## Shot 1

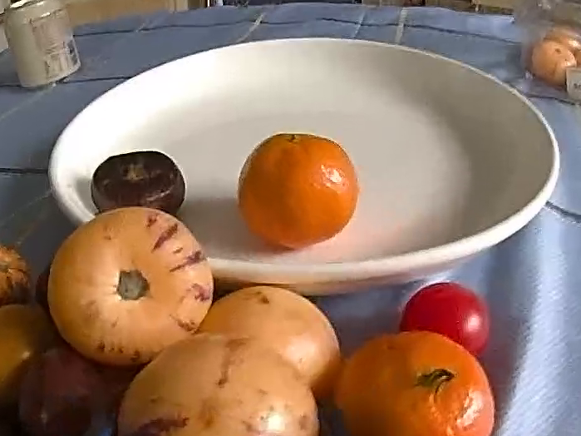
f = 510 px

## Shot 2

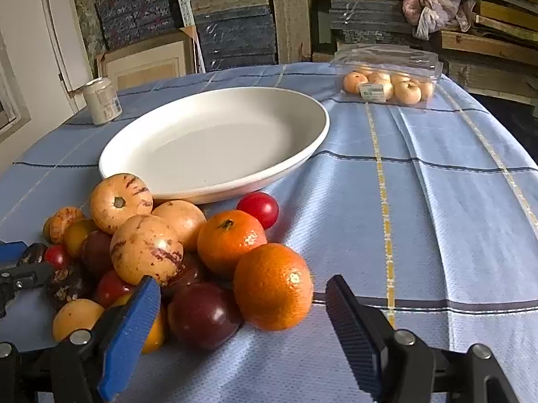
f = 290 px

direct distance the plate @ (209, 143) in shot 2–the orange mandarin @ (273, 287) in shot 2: 0.244 meters.
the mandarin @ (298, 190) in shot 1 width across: 0.046 meters.
